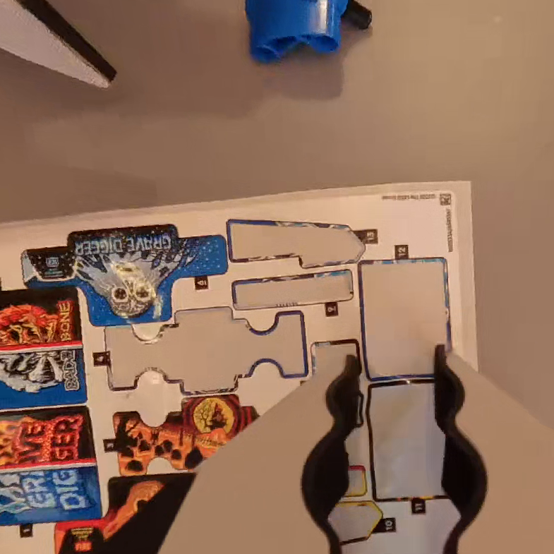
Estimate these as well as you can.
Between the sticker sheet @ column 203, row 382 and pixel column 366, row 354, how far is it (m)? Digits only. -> 0.046
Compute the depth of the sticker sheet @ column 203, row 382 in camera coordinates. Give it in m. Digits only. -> 0.163
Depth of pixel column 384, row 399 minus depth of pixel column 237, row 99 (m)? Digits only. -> -0.027
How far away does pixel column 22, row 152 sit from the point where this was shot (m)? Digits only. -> 0.188
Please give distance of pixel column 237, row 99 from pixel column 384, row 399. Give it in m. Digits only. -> 0.091
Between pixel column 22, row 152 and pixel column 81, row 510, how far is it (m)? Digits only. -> 0.101
